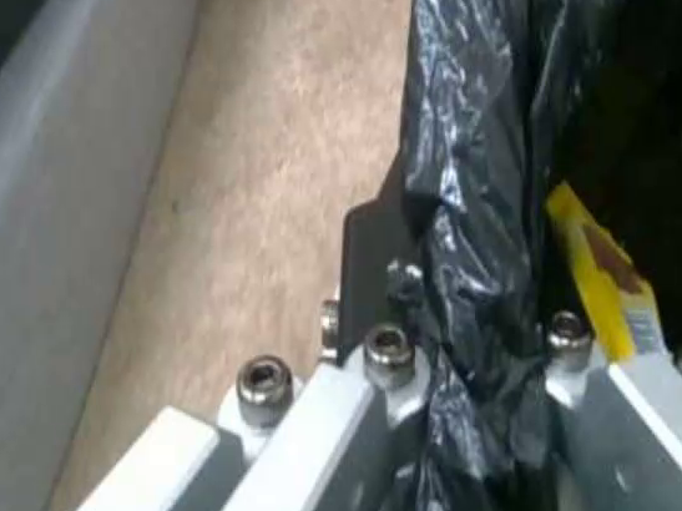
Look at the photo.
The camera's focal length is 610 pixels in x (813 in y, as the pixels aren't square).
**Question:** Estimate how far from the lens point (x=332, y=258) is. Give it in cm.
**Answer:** 53.5 centimetres.

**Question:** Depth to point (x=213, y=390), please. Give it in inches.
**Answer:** Close to 19.4 inches.

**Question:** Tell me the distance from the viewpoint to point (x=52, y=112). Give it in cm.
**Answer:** Depth: 43.2 centimetres.

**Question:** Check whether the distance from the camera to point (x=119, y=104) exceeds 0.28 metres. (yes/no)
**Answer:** yes

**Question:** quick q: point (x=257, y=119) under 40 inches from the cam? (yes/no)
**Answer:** yes

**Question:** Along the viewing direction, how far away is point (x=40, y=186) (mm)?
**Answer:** About 429 millimetres.

